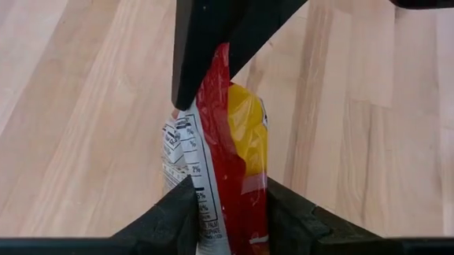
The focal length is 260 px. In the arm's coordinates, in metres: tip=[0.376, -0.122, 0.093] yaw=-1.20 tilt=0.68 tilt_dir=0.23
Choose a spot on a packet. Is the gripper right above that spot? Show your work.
Packet: pixel (215, 136)
Spot straight below the gripper: (227, 188)
Error right in the picture ≈ -0.011 m
Error up in the picture ≈ 0.011 m
Picture right, in the arm's axes = (cos(yaw), sin(yaw)) = (cos(-1.20), sin(-1.20)) = (0.362, -0.932)
Picture up, in the arm's axes = (-sin(yaw), cos(yaw)) = (0.932, 0.362)
Move = error right * picture right + error up * picture up = -0.011 * (0.362, -0.932) + 0.011 * (0.932, 0.362) = (0.006, 0.014) m
Goal = tip + move = (0.376, -0.122) + (0.006, 0.014) = (0.382, -0.108) m
Distance to move = sqrt(0.006^2 + 0.014^2) = 0.015 m
Lined up (within 0.02 m)? 0.015 < 0.02, so yes
